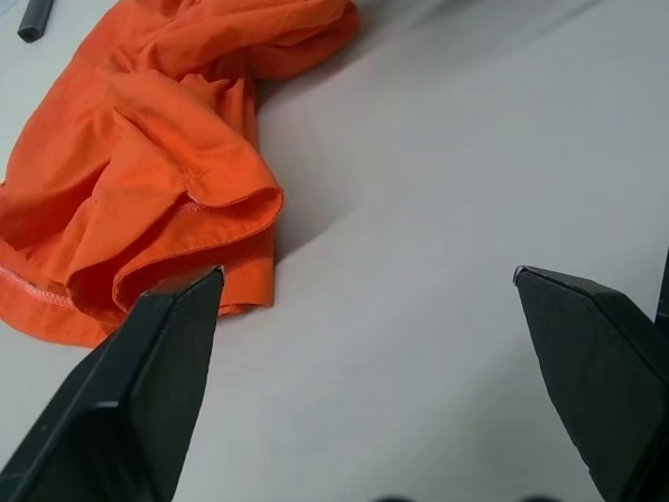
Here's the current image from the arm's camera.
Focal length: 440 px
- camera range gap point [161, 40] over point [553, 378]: 7 inches
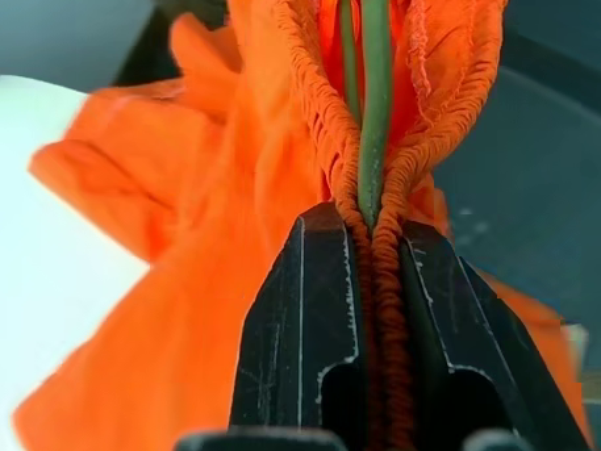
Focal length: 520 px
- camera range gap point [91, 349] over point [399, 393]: 8 inches
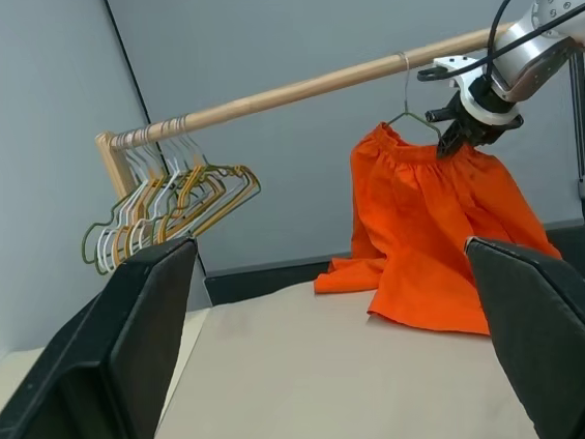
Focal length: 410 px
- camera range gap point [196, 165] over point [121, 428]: 24 inches
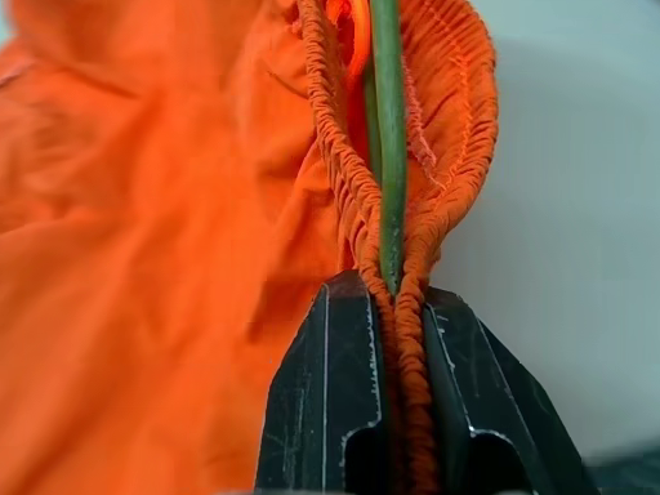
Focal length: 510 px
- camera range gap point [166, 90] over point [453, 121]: 5 inches
